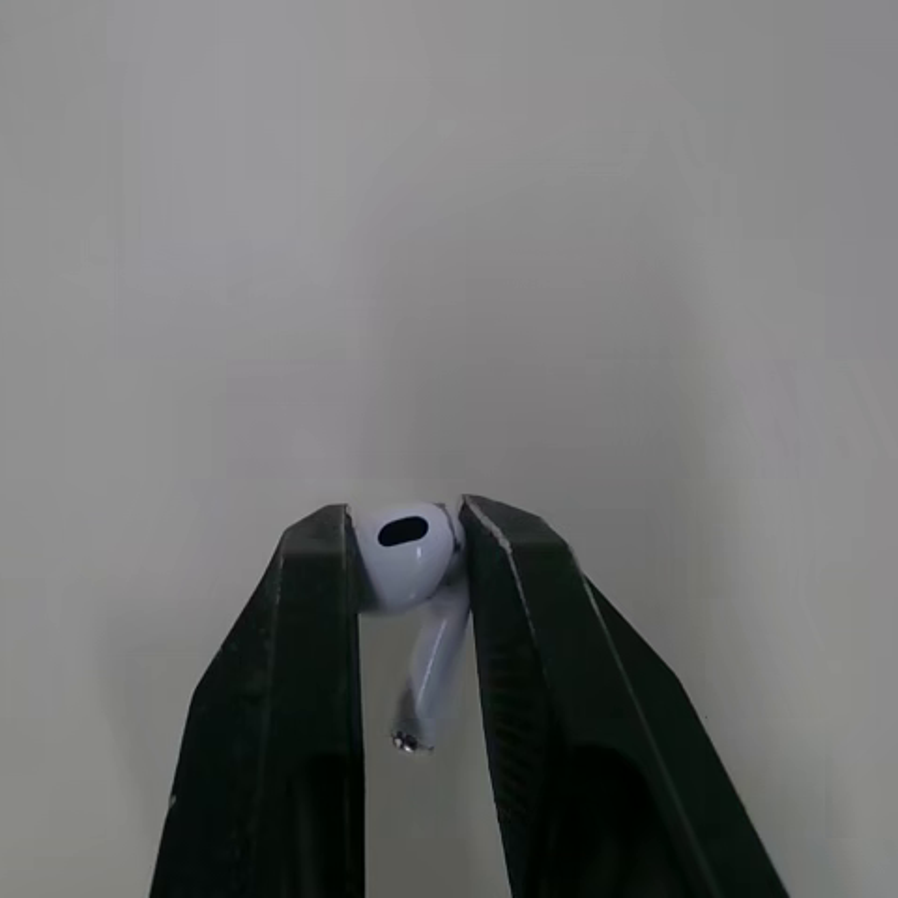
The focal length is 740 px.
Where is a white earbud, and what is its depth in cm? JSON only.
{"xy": [410, 543], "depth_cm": 9.0}
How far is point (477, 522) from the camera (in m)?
0.088
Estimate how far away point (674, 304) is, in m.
0.115
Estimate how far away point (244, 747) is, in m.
0.062
